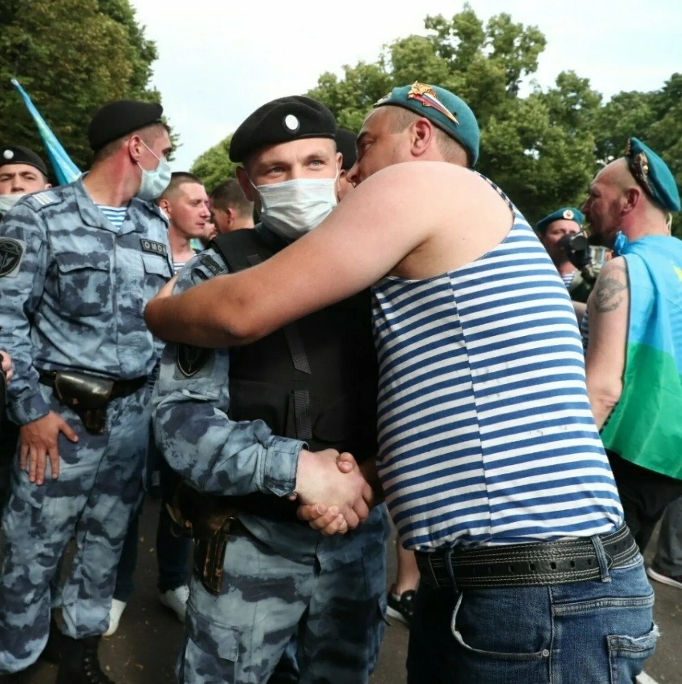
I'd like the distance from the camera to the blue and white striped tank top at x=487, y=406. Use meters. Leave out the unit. 1.46
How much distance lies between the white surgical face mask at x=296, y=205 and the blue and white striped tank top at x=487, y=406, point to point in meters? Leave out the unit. 0.55
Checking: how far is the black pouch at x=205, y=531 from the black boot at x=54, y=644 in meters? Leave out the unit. 1.10
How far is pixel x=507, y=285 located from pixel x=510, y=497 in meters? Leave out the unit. 0.30
